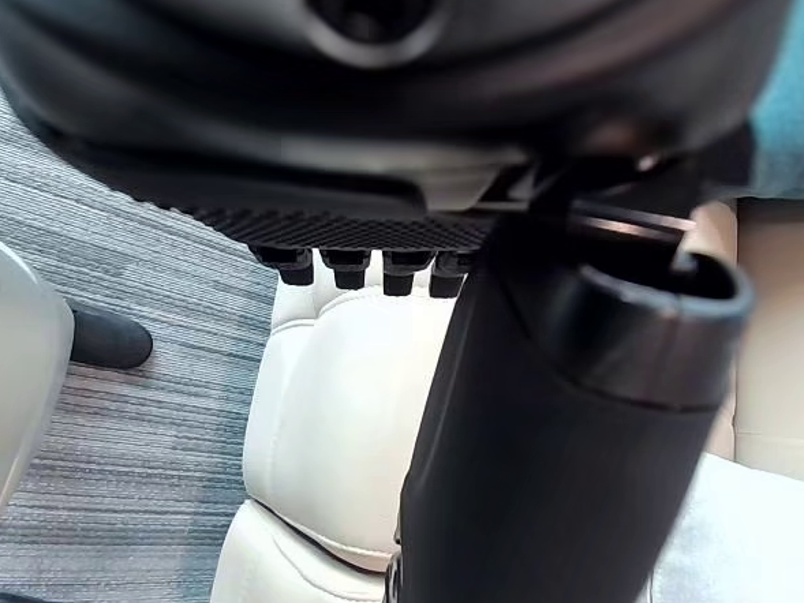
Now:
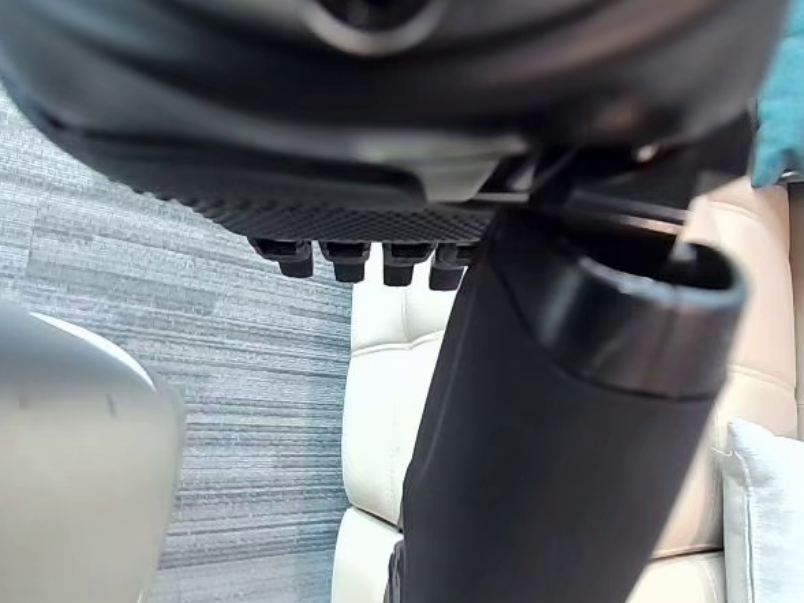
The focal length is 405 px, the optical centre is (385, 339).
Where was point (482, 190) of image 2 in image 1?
on the gripper
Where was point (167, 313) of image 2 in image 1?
[69, 268]
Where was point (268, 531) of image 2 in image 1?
[155, 518]
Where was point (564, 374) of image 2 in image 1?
on the gripper
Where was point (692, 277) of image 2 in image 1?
on the gripper
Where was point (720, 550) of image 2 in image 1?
hidden
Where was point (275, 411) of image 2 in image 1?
[181, 388]
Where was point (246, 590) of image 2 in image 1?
[121, 580]
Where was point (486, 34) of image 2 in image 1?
on the gripper
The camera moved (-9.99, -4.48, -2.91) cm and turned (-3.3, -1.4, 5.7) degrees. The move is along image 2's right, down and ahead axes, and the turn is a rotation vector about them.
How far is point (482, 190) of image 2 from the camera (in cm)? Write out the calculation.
Match in image 1: it moves with the camera, so can't triangulate
Estimated depth ≈ 5.3 cm
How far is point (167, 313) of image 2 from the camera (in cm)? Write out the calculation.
Match in image 1: (69, 268)
Lens distortion: small
Corrected for the turn = (69, 268) rotated by (3.3, 1.4, -5.7) degrees = (75, 276)
Parallax in x = 75 - 167 = -92 px
Pixels from centre = 75 - 385 = -310 px
Depth = (focal length * move right - pixels from centre * move ahead) / parallax = (405 * (-9.99) - (-310) * (-2.91)) / (-92) = (-4045.95 - 902.1) / (-92) = -4948.05 / (-92) = 53.8 cm
